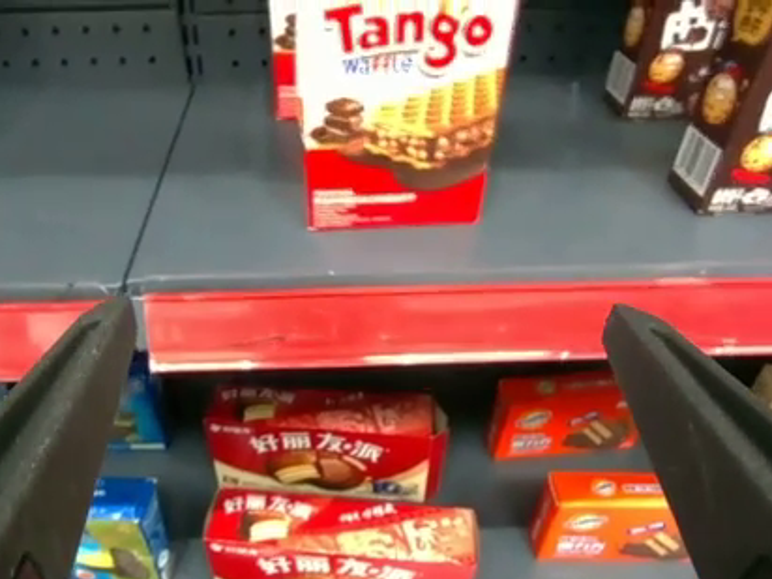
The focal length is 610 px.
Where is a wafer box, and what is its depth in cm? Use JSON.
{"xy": [606, 521], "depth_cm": 56.4}
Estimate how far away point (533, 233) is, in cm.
33.5
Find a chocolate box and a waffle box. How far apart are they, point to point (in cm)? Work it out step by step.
Chocolate box: at (364, 559), depth ≈ 50.6 cm
Waffle box: at (401, 62), depth ≈ 30.1 cm
Offset in the image plane ≈ 32.2 cm
Depth offset = 50.6 - 30.1 = 20.5 cm
Straight-line distance = √(offset in the image plane² + depth offset²) = √(32.2² + 20.5²) = 38.2 cm
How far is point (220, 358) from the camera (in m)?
0.314
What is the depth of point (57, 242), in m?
0.340
